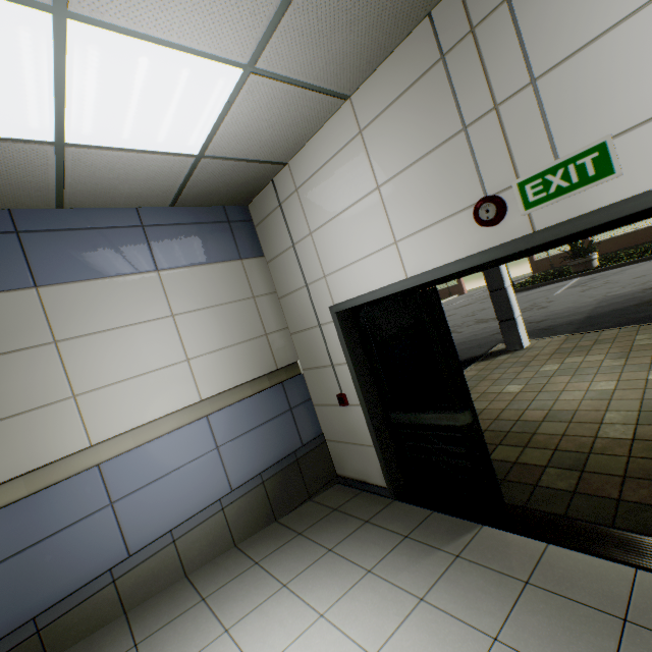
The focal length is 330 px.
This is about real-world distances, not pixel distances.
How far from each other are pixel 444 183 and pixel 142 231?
301 cm

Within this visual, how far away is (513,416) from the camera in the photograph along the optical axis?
462 cm

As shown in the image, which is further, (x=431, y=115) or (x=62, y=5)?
(x=431, y=115)

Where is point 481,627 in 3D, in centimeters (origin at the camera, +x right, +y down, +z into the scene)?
(93, 181, 196)

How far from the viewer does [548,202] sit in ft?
6.51

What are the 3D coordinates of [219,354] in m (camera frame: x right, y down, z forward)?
(-1.22, 0.32, 3.72)

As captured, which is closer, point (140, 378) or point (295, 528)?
point (140, 378)

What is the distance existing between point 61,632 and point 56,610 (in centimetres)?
17

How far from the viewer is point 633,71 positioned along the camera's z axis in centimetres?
162

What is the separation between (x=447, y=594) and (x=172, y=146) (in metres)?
3.94

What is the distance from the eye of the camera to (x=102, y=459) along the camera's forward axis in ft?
9.35

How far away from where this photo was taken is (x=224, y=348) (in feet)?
12.4

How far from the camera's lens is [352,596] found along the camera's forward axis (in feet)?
7.91

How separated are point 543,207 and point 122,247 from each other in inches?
143

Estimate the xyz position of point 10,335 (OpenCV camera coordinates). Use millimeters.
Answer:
(-2582, 79, 2670)

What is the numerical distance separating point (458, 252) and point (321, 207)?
1.54 meters

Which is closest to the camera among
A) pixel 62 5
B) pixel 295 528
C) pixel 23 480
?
pixel 62 5

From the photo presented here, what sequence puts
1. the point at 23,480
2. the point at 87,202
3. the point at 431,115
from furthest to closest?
the point at 87,202, the point at 23,480, the point at 431,115

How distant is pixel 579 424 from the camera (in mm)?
3904

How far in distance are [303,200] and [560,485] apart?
3.78 m

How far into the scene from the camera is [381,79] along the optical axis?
256 cm

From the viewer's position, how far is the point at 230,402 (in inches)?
144

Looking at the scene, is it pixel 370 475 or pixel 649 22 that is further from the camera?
pixel 370 475
